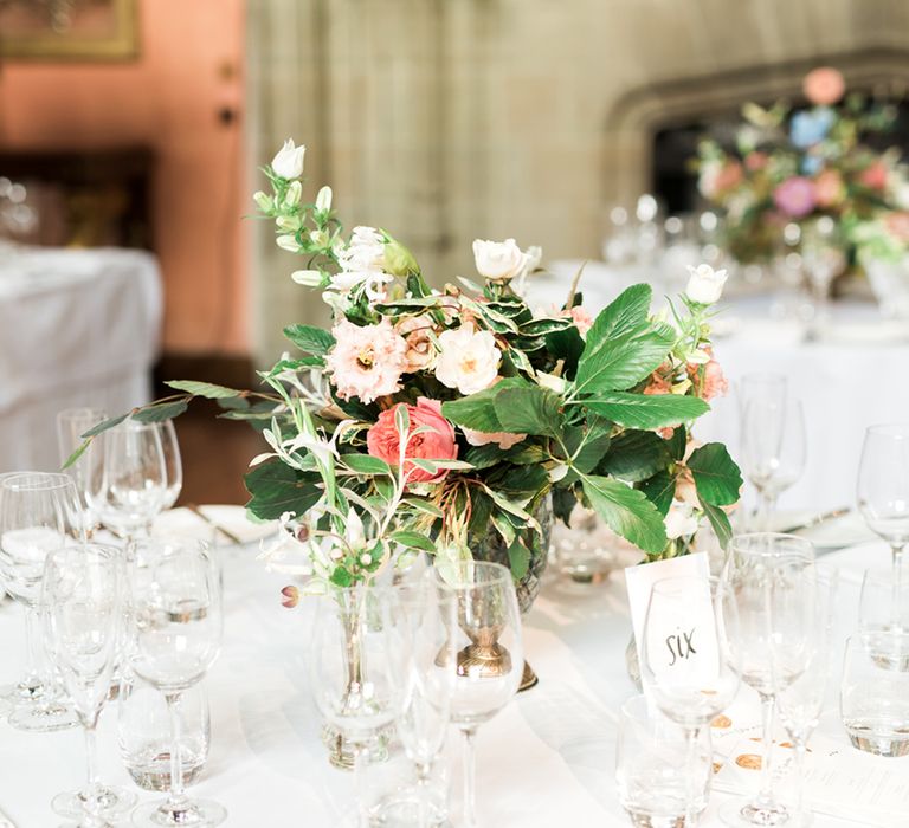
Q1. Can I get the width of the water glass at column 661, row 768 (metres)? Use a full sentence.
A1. The real-world width of the water glass at column 661, row 768 is close to 0.07 m.

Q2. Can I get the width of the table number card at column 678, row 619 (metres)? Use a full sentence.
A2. The real-world width of the table number card at column 678, row 619 is close to 0.06 m.

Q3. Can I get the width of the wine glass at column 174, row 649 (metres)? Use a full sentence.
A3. The real-world width of the wine glass at column 174, row 649 is close to 0.06 m.

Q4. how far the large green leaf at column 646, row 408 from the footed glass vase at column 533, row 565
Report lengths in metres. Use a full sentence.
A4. The footed glass vase at column 533, row 565 lies at a distance from the large green leaf at column 646, row 408 of about 0.21 m.

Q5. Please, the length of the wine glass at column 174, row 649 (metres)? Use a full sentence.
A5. The actual length of the wine glass at column 174, row 649 is close to 0.20 m.

